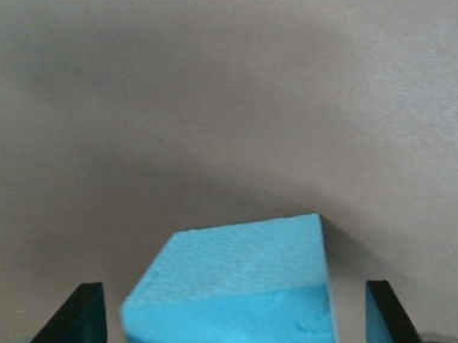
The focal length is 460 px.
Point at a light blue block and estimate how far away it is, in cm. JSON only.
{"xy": [229, 316], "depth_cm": 12.5}
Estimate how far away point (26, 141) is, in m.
0.18
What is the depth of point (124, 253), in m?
0.18
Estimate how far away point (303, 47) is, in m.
0.17
